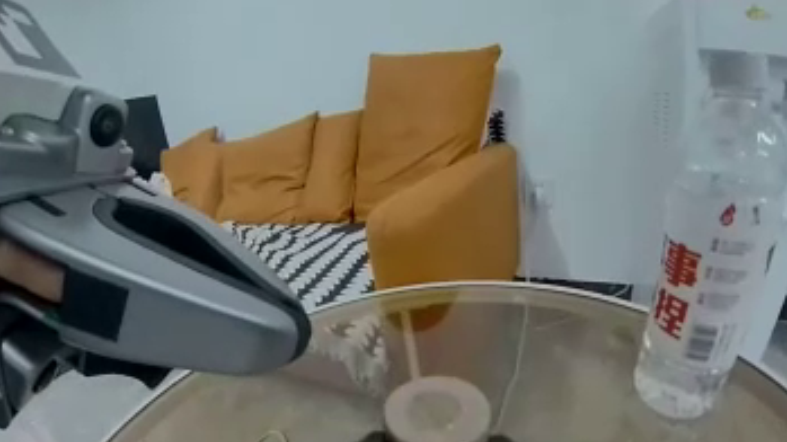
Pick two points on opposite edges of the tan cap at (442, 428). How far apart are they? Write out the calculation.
True span ≈ 3.1 cm
Edges: (391, 440), (490, 418)
Span in the image = √((490 − 391)² + (440 − 418)²) = 101 px
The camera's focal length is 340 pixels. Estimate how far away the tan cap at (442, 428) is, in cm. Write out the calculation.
Depth = focal length × true span / span in the image = 340 × 3.1 / 101 = 10.4 cm
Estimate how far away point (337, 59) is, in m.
1.026
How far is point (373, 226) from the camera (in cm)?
43.8
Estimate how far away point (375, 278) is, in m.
0.474
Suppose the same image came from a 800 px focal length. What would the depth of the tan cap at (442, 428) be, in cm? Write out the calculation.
Depth = focal length × true span / span in the image = 800 × 3.1 / 101 = 24.6 cm
